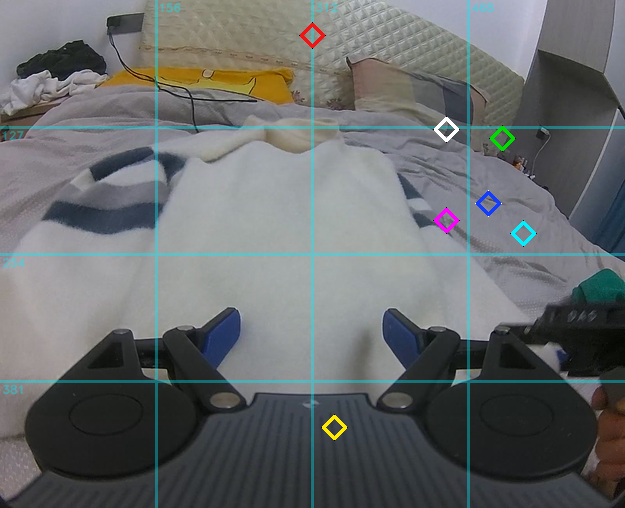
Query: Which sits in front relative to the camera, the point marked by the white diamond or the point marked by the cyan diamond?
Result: point marked by the cyan diamond
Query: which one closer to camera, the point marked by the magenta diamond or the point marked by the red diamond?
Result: point marked by the magenta diamond
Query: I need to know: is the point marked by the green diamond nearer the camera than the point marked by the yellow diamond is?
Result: no
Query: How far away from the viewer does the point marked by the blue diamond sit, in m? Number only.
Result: 0.619
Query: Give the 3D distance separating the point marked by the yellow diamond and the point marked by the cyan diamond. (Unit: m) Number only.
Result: 0.669
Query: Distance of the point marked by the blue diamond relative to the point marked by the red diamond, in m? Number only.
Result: 0.844
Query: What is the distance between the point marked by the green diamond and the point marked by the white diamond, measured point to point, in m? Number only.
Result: 0.547
